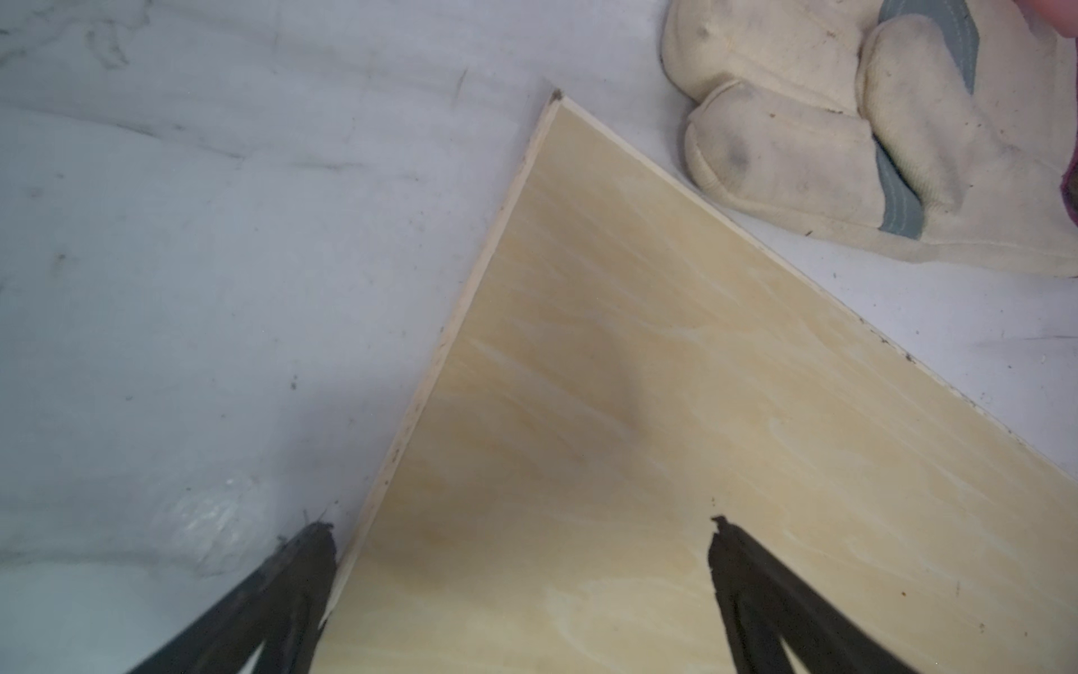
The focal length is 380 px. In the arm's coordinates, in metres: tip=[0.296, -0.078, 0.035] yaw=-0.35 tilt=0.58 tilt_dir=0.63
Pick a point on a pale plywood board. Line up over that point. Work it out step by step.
Pale plywood board: at (653, 387)
Spot straight below the gripper: (514, 520)
Gap right in the image ≈ 0.046 m
Gap up in the image ≈ 0.034 m
Image right, in the arm's axes = (cos(yaw), sin(yaw)) = (cos(-0.35), sin(-0.35)) = (0.939, -0.343)
Image up, in the arm's axes = (-sin(yaw), cos(yaw)) = (0.343, 0.939)
Move = gap right · image right + gap up · image up = 0.046 · (0.939, -0.343) + 0.034 · (0.343, 0.939) = (0.055, 0.016) m
New position = tip + move = (0.296, -0.078) + (0.055, 0.016) = (0.351, -0.062) m
Length of the move = √(0.055² + 0.016²) = 0.057 m
Lined up already (within 0.02 m)? 0.057 ≥ 0.02, so no
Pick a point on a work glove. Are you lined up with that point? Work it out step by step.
Work glove: at (881, 127)
Spot straight below the gripper: (514, 520)
Gap right in the image ≈ 0.135 m
Gap up in the image ≈ 0.121 m
Image right, in the arm's axes = (cos(yaw), sin(yaw)) = (cos(-0.35), sin(-0.35)) = (0.939, -0.343)
Image up, in the arm's axes = (-sin(yaw), cos(yaw)) = (0.343, 0.939)
Move = gap right · image right + gap up · image up = 0.135 · (0.939, -0.343) + 0.121 · (0.343, 0.939) = (0.168, 0.067) m
New position = tip + move = (0.296, -0.078) + (0.168, 0.067) = (0.464, -0.011) m
Length of the move = √(0.168² + 0.067²) = 0.181 m
Lined up (within 0.02 m)? 0.181 ≥ 0.02, so no
